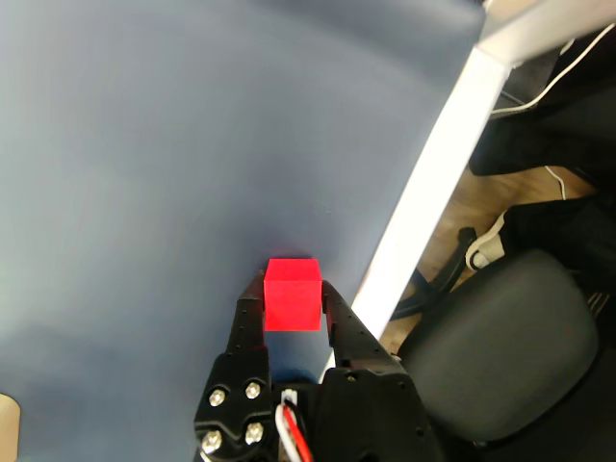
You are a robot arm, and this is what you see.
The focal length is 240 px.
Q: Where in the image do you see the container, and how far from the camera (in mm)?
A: No container in view, so I can't say.
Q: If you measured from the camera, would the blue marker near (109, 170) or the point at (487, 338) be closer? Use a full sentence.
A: This image doesn't seem to have a blue marker in it.
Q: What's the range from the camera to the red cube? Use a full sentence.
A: Seen from the camera, the red cube lies at a depth of 126mm.
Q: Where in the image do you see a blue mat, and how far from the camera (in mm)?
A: (174, 144), 147mm
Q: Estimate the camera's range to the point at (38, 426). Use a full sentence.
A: The depth of the point at (38, 426) is 162mm.
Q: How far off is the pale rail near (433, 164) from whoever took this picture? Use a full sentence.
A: Along the camera's viewing axis, the pale rail near (433, 164) is 162mm out.
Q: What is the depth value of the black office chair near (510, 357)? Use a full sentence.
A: Along the camera's viewing axis, the black office chair near (510, 357) is 473mm out.
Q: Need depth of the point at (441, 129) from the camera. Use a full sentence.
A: The point at (441, 129) sits 159mm from the camera.
